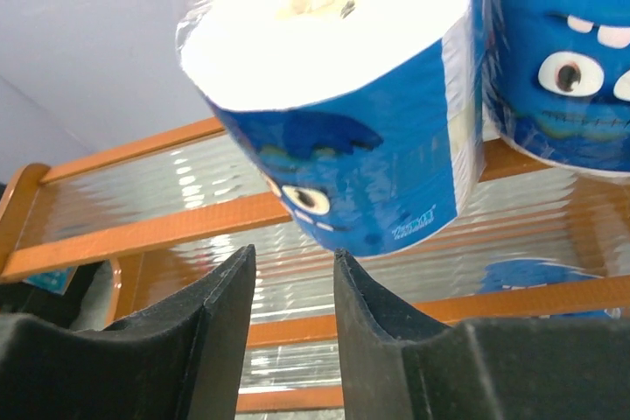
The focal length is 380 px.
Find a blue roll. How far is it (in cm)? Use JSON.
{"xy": [347, 114], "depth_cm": 11.7}
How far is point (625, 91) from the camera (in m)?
0.132
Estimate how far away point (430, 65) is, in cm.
11.3
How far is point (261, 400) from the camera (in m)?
0.442
